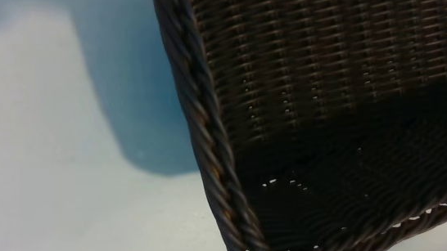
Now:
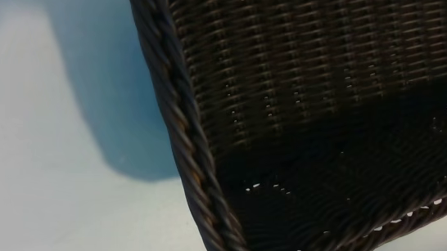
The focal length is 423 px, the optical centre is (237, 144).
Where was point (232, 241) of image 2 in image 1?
[250, 236]
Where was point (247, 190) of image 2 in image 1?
[264, 185]
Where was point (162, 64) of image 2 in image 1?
[184, 59]
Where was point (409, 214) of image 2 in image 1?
[428, 211]
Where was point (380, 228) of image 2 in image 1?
[398, 225]
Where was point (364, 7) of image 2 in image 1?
[384, 3]
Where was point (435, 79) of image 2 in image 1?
out of view
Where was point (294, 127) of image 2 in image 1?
[311, 122]
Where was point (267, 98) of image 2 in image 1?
[284, 93]
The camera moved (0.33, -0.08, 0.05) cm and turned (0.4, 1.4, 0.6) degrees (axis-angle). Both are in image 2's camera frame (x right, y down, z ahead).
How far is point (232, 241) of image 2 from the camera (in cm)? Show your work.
Match in image 1: (250, 236)
Lens distortion: small
With the camera's turn undone = (250, 236) rotated by (-0.4, -1.4, -0.6) degrees = (241, 239)
Parallax in x = 241 − 232 = 9 px, too small to triangulate
Estimated depth ≈ 15.9 cm
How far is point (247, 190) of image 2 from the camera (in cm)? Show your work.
Match in image 1: (264, 185)
Lens distortion: small
With the camera's turn undone = (264, 185) rotated by (-0.4, -1.4, -0.6) degrees = (254, 188)
Parallax in x = 254 − 247 = 7 px, too small to triangulate
Estimated depth ≈ 21.3 cm
